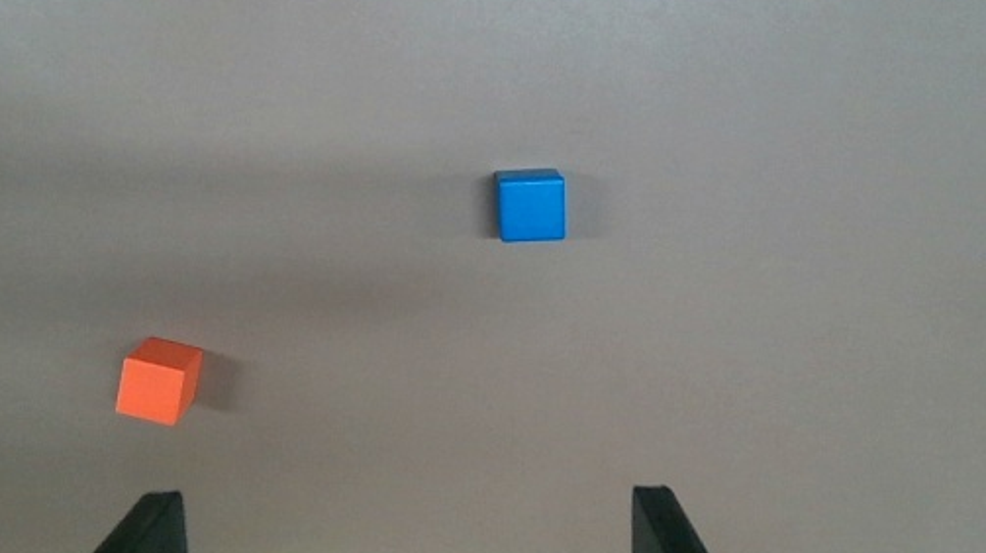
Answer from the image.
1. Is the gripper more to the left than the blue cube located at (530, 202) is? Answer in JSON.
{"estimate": true}
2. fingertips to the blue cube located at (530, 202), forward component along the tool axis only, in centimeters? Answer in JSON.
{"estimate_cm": 41.9}
